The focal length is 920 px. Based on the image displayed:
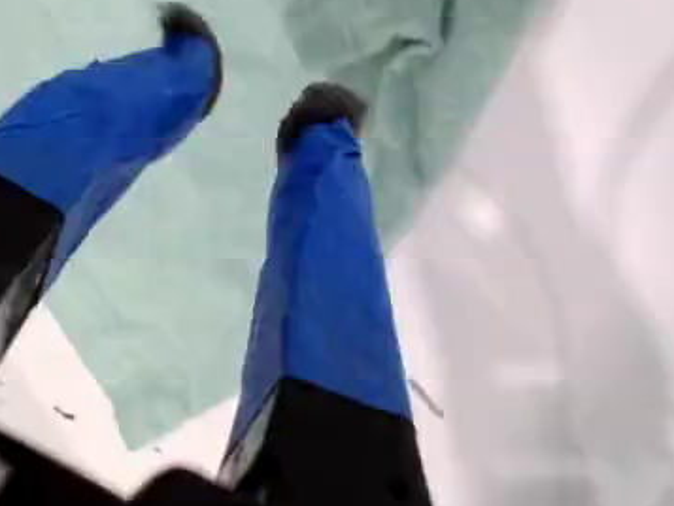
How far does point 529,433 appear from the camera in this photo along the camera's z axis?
1.021 ft

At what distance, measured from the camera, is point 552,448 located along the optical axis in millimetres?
310

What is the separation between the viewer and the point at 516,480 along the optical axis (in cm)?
31.7

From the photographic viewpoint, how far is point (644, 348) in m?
0.289
